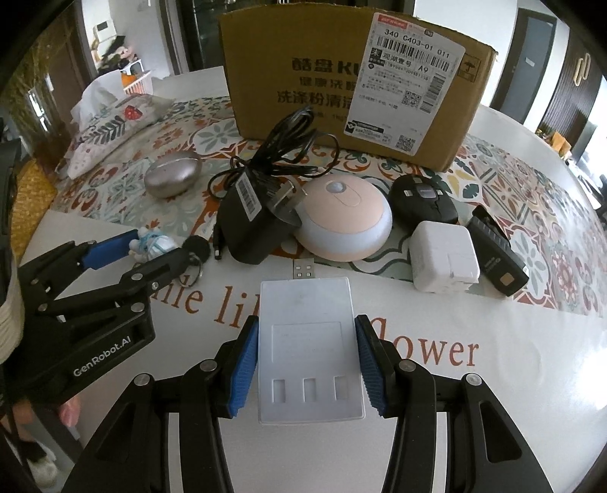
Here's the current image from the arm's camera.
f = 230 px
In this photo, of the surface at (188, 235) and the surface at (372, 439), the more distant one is the surface at (188, 235).
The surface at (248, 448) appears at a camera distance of ten centimetres.
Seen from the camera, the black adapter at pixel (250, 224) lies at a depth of thirteen centimetres.
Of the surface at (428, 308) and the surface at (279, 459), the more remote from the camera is the surface at (428, 308).
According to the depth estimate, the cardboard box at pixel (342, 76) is fifteen centimetres from the camera.
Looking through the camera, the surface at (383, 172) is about twenty-one centimetres away.
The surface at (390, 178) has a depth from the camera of twenty centimetres.
